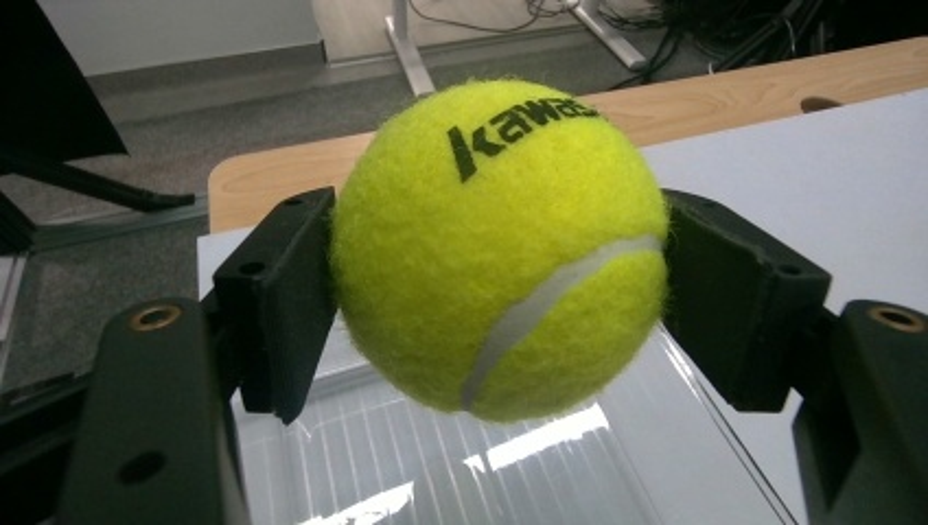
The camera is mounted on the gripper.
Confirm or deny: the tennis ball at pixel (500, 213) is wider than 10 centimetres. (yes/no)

no

